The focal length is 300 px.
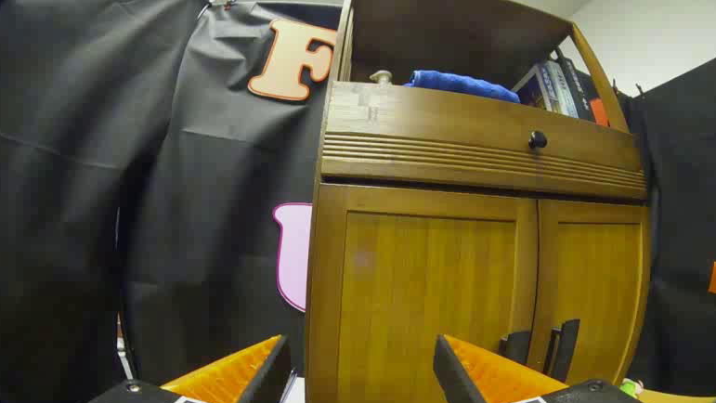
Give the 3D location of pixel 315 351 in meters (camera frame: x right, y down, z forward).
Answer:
(-0.041, 0.162, 0.249)

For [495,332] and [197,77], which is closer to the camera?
[495,332]

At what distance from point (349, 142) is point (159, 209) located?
460 millimetres

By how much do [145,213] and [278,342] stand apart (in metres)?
0.529

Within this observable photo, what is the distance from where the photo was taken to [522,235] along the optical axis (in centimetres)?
27.8

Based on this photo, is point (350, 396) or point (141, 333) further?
point (141, 333)

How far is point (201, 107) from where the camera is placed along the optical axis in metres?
0.597

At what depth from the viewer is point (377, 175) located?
28.2 cm

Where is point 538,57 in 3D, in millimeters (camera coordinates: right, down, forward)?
(502, -463, 627)

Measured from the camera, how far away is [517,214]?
0.282 m

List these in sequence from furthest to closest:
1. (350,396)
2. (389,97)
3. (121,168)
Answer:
(121,168) → (389,97) → (350,396)

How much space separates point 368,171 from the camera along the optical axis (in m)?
0.282

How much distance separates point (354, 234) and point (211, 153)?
476 millimetres

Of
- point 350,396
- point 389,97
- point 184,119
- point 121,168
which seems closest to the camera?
point 350,396

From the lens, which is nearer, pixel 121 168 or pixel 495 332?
pixel 495 332

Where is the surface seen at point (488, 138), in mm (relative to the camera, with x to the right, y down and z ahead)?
(144, -79, 297)

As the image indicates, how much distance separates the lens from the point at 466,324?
0.852 feet

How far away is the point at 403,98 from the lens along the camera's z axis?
30.7cm

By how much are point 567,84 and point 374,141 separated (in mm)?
521

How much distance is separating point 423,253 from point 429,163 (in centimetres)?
10.0

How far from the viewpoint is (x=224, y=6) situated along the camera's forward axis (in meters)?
0.666

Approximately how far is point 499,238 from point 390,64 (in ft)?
2.276

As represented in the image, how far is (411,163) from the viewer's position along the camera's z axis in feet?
0.936
